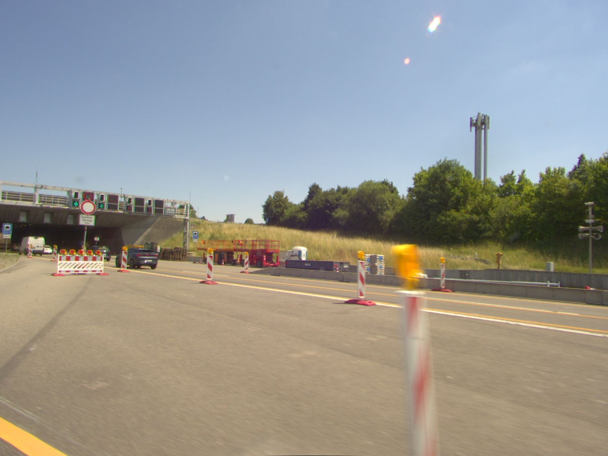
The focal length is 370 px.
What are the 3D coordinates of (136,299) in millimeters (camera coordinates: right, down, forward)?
(-4927, 2019, 11002)

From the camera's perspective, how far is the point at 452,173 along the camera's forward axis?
54106 millimetres

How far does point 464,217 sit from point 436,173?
7.53 metres

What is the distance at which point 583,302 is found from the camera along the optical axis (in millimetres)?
13981

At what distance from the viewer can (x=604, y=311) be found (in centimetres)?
1226

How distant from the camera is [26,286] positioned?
1341 centimetres

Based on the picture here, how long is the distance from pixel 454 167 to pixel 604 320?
143ft

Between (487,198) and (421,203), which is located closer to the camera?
(487,198)

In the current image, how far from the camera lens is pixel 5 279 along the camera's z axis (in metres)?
15.6

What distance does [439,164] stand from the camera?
2019 inches

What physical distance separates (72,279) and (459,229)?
42214 millimetres

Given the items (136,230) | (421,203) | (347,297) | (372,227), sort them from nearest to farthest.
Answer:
(347,297)
(421,203)
(372,227)
(136,230)

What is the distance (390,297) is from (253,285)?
6164 mm

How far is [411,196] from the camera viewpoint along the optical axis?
56.7 meters

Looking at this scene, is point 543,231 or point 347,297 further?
point 543,231

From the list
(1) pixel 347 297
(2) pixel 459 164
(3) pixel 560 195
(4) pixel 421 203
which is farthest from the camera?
(4) pixel 421 203

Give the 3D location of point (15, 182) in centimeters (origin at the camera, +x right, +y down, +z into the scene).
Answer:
(-3566, -545, 4683)

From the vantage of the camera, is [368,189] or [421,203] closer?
[421,203]

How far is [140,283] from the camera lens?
1604 centimetres

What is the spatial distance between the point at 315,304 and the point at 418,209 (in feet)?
149

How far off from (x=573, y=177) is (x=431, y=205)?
1569 cm

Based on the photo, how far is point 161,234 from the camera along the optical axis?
7475 centimetres

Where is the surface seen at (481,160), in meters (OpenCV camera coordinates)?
(31.88, -11.56, 66.57)
